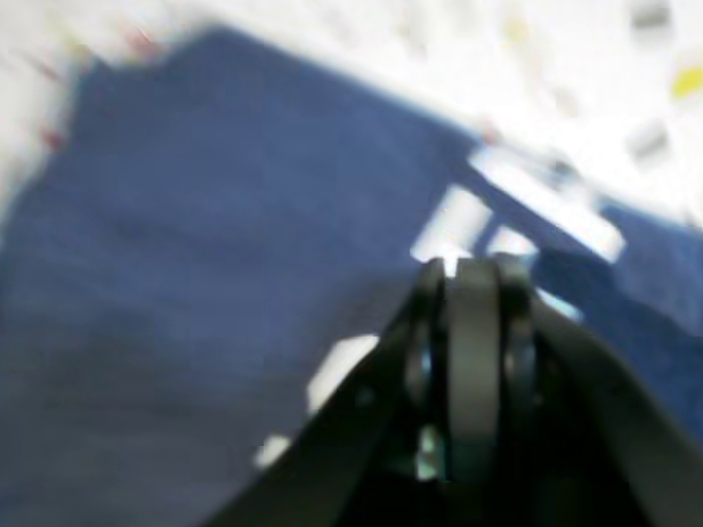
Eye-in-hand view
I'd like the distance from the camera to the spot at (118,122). 251 mm
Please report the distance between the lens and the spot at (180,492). 184 mm
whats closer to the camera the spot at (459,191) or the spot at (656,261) the spot at (656,261)
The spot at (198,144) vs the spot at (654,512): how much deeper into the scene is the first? 175 mm
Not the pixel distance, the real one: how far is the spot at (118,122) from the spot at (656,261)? 195 mm
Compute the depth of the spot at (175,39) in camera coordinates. 247 mm
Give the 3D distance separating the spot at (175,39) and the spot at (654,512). 235 mm
